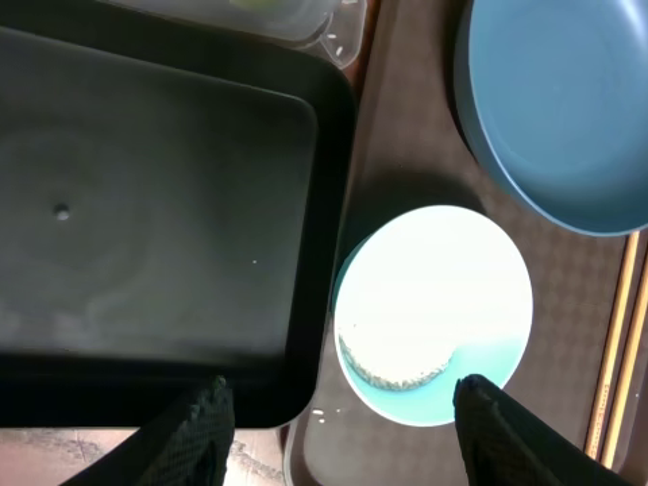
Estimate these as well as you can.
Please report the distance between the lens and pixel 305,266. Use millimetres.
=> It's about 256 mm away.
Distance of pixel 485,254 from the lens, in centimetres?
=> It's about 25.6 cm away.
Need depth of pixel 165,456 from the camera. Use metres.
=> It's about 0.070 m away.
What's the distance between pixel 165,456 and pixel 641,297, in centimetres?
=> Roughly 37.9 cm in a straight line.
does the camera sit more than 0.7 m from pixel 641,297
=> no
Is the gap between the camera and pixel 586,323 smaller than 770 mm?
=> yes
